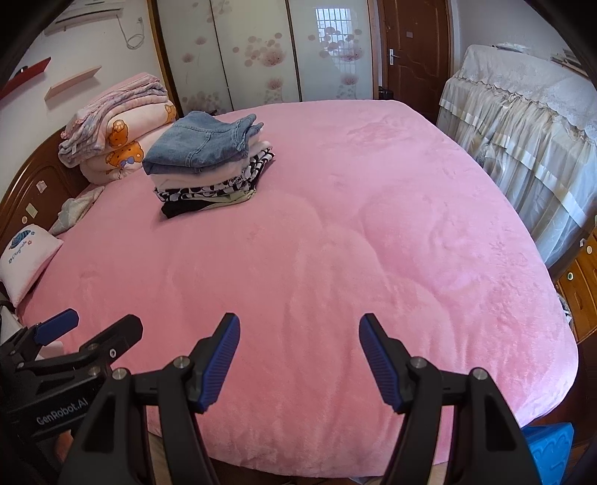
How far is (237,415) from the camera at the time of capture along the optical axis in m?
0.243

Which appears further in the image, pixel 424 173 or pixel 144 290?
pixel 424 173

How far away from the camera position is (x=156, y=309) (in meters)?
0.363

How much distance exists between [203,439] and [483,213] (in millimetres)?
706

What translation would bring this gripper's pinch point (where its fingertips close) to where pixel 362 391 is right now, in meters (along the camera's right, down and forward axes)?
(0.079, 0.136, 0.121)

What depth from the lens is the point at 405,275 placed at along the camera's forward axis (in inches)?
13.89

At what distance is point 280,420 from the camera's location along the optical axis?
237mm

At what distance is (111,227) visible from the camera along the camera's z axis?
0.594m

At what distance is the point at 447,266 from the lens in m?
0.348

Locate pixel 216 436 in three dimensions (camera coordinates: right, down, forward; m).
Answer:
(-0.113, 0.245, 0.226)

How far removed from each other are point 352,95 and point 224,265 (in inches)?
83.66

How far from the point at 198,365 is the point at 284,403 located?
23.0 centimetres

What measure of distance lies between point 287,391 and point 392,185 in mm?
498

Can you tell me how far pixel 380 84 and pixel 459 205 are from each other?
2.509m

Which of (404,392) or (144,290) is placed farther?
(144,290)

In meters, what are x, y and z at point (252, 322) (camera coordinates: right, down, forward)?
(-0.072, 0.099, 0.333)

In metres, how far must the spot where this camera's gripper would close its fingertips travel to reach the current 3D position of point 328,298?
0.221

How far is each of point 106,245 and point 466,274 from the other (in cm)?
92.7

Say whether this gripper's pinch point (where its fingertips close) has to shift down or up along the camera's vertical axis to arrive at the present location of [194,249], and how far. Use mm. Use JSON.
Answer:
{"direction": "up", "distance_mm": 53}

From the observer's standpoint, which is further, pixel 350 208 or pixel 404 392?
pixel 350 208

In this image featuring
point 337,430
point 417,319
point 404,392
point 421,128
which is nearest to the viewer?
point 404,392

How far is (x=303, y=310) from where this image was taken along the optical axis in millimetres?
337

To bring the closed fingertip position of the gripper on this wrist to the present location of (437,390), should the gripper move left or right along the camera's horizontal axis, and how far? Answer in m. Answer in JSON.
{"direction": "right", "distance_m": 0.048}

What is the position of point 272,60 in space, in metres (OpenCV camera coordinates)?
(-0.244, -1.806, 1.518)

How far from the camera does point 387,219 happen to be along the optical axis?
44.1 cm

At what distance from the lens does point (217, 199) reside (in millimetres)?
554

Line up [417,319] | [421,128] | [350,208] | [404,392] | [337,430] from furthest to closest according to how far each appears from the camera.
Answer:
[421,128]
[350,208]
[417,319]
[337,430]
[404,392]
